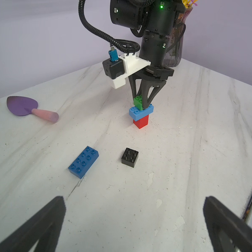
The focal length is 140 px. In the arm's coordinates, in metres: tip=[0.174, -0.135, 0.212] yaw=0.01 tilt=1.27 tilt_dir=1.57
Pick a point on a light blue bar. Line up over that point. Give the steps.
Light blue bar: at (139, 112)
Going straight down, the gripper lands at: (134, 249)
Gap right in the picture: about 0.011 m
Gap up in the picture: about 0.263 m
Picture right, in the arm's axes = (cos(yaw), sin(yaw)) = (cos(0.01), sin(0.01)) = (1.000, 0.010)
Picture up, in the arm's axes = (-sin(yaw), cos(yaw)) = (-0.010, 1.000)
Move = gap right * picture right + gap up * picture up = 0.011 * (1.000, 0.010) + 0.263 * (-0.010, 1.000) = (0.008, 0.263) m
Target = tip + move = (0.174, -0.135) + (0.008, 0.263) = (0.182, 0.128) m
Distance to move = sqrt(0.008^2 + 0.263^2) = 0.263 m
Lined up already (within 0.02 m)? 0.263 >= 0.02, so no
